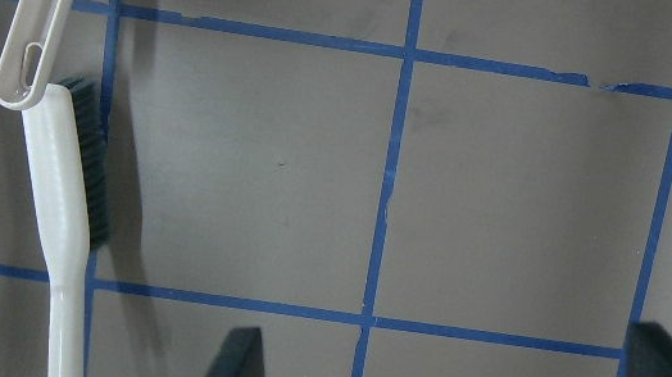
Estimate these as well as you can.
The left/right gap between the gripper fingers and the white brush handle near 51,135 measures 27.0 centimeters left.
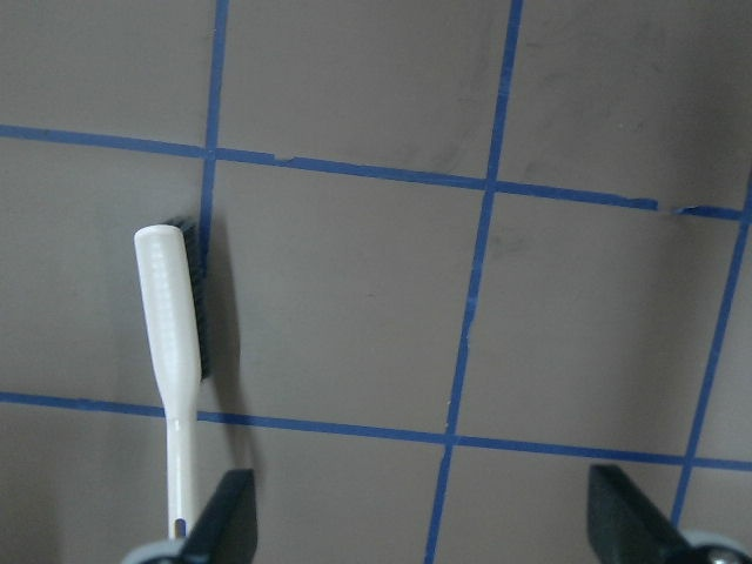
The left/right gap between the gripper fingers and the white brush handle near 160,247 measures 18.1 centimeters left.
